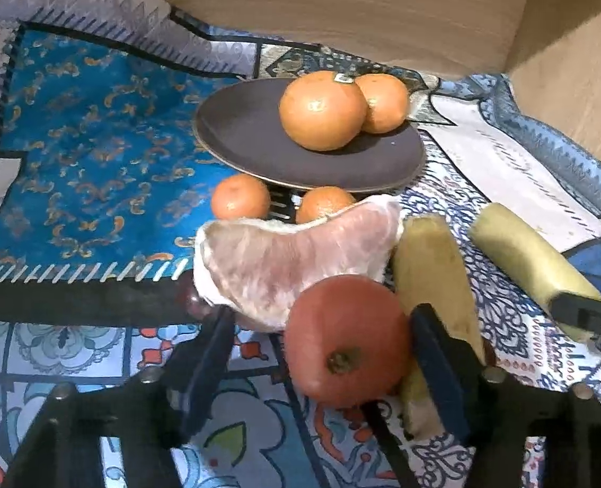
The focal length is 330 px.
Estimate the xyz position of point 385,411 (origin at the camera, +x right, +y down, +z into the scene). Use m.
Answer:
(0.034, 0.071, 0.120)

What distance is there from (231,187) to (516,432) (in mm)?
171

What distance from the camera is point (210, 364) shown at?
0.278ft

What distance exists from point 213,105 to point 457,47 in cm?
35.9

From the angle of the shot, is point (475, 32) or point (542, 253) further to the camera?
point (475, 32)

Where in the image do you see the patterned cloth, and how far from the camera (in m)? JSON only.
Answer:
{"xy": [99, 138], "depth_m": 0.229}

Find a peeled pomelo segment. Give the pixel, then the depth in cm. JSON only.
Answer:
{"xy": [291, 250], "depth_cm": 13.2}

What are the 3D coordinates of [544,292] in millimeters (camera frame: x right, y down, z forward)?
(142, 31, 151)

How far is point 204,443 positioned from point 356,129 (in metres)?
0.220

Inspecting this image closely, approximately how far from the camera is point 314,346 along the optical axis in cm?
9.7

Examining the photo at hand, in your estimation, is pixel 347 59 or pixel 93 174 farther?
pixel 347 59

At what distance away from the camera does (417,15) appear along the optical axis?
32.7cm

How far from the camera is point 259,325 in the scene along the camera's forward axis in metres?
0.128

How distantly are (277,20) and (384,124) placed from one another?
0.633ft

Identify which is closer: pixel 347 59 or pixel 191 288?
pixel 191 288

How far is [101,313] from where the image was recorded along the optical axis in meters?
0.134

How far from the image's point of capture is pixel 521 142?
14.81 inches

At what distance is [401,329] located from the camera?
0.344 feet

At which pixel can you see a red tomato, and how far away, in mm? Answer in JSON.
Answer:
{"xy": [343, 340], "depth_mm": 97}

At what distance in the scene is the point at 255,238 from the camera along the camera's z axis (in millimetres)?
123
